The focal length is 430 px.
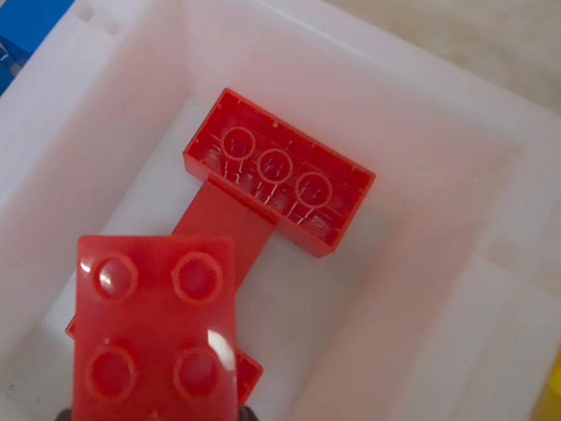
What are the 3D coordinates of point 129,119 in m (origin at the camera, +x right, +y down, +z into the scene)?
(-0.056, -0.032, 0.152)

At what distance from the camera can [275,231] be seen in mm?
180

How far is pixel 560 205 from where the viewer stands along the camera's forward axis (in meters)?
0.127

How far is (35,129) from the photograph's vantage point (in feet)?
0.366

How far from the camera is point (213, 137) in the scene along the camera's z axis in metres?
0.165

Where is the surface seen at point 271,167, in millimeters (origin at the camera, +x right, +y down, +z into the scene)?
(-4, -15, 166)

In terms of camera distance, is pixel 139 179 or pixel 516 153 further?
pixel 139 179

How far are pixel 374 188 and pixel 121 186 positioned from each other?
0.100m

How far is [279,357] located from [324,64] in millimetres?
102

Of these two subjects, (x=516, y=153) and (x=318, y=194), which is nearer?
(x=516, y=153)

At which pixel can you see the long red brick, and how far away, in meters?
[153, 351], 0.077 meters

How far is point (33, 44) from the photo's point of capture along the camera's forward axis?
155 millimetres

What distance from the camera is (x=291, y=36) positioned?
0.464ft

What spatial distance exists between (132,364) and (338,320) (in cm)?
12.1

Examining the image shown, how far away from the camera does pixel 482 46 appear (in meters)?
0.230

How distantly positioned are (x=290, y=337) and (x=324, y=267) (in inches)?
1.16

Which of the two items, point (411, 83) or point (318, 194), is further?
point (318, 194)

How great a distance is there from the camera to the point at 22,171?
0.356ft
